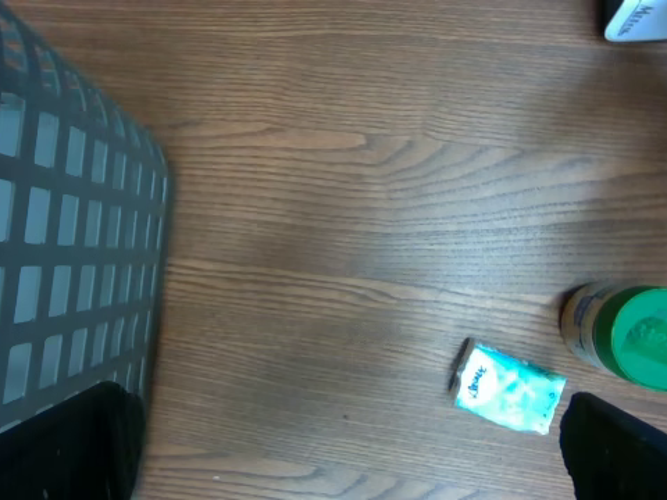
Question: Sideways, where's the teal packet compared to the fingertips (cm)? Count right as positive.
Answer: 12.0

Question: Project the fingertip-to-teal packet vector onto the approach axis: how long is it (cm)?
Answer: 19.1

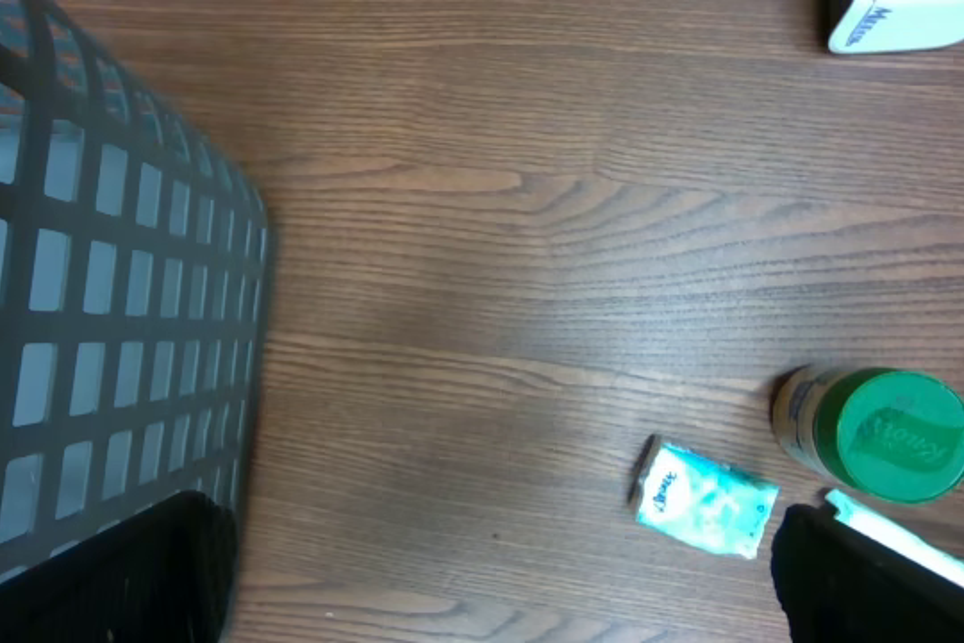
Question: Sideways, where's the teal packet compared to the fingertips (cm)? Positive means right.
Answer: 12.2

Question: Project the fingertip-to-teal packet vector onto the approach axis: how long is it (cm)?
Answer: 19.1

